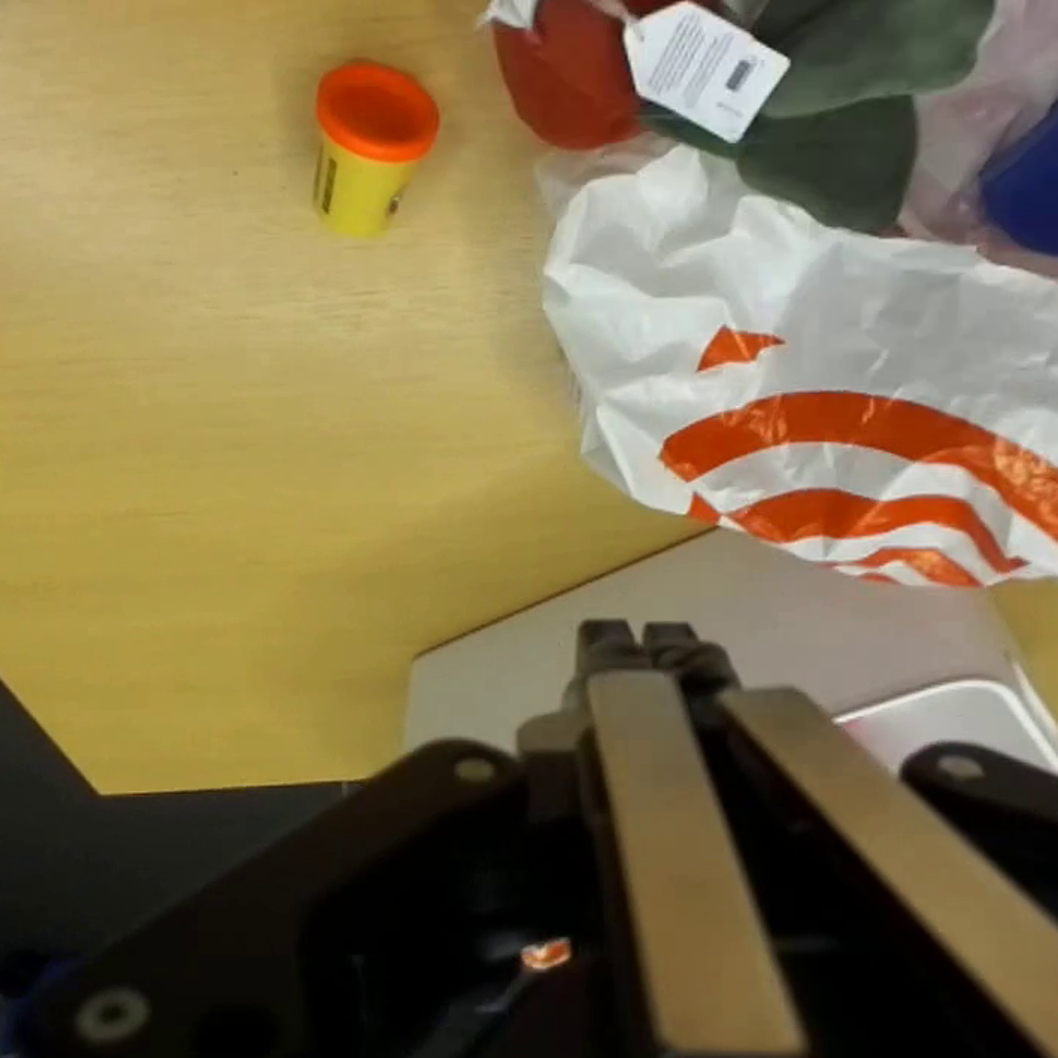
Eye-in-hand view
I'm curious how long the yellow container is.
Roughly 7.0 centimeters.
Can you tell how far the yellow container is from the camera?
Roughly 45.5 centimeters.
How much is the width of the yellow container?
Roughly 4.4 centimeters.
